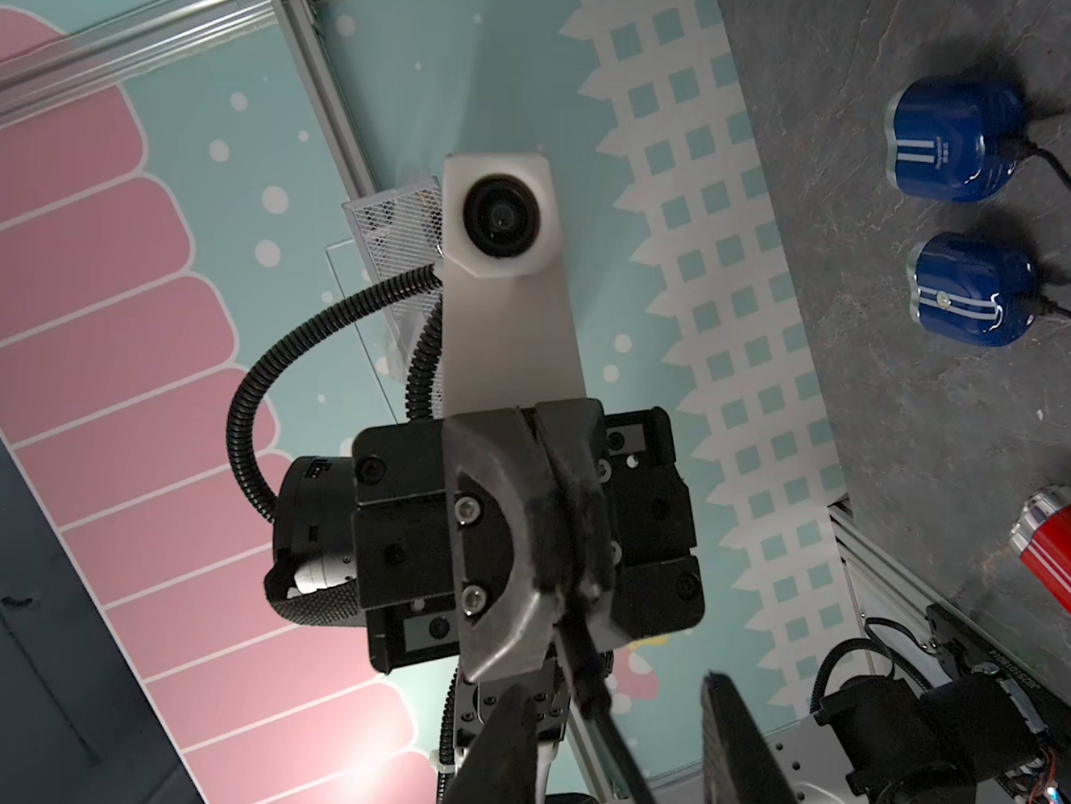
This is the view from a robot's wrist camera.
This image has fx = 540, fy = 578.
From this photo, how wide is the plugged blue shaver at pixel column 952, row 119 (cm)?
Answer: 5.9 cm.
